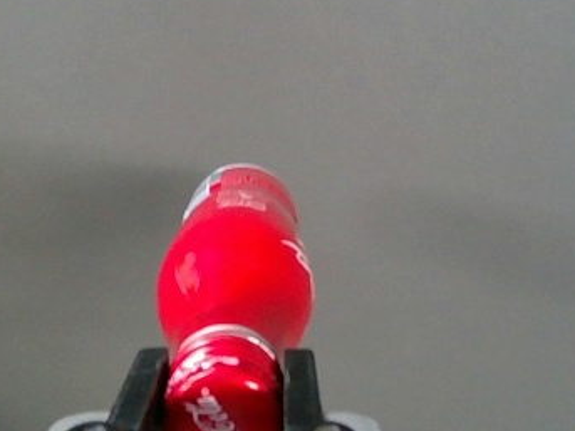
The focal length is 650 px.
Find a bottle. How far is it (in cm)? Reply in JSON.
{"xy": [237, 279], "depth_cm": 17.2}
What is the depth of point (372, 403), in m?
0.540
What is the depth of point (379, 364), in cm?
53.1
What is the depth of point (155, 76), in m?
0.472
